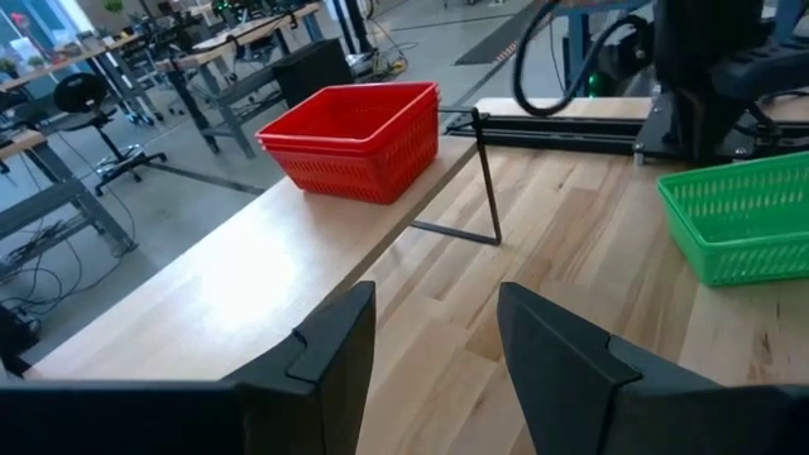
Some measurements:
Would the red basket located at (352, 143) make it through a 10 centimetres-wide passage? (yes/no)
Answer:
No
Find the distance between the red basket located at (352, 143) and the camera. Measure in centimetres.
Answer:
33.9
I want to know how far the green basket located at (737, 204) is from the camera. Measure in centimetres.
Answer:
43.2
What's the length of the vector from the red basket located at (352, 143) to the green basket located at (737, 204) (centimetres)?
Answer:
41.2
